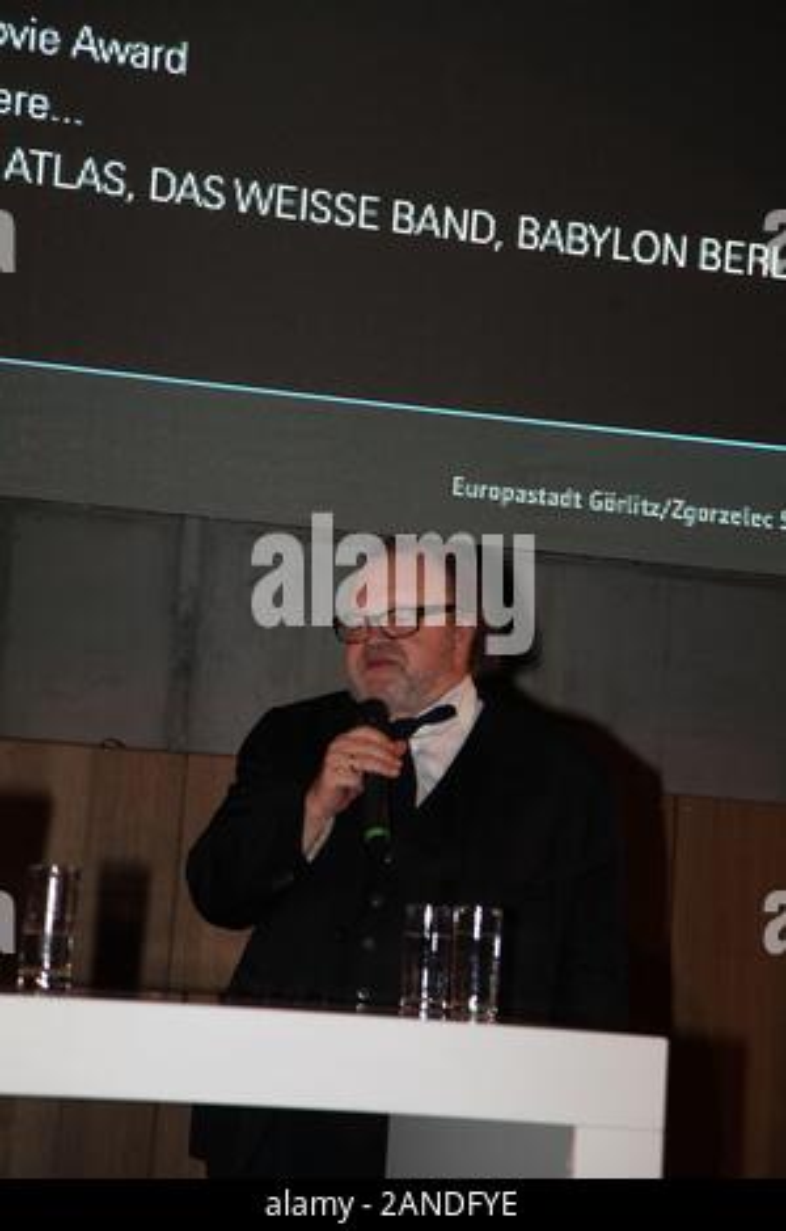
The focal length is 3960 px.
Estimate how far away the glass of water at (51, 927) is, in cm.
482.6
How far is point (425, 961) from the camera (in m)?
4.955
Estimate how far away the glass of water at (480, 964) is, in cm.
492.6
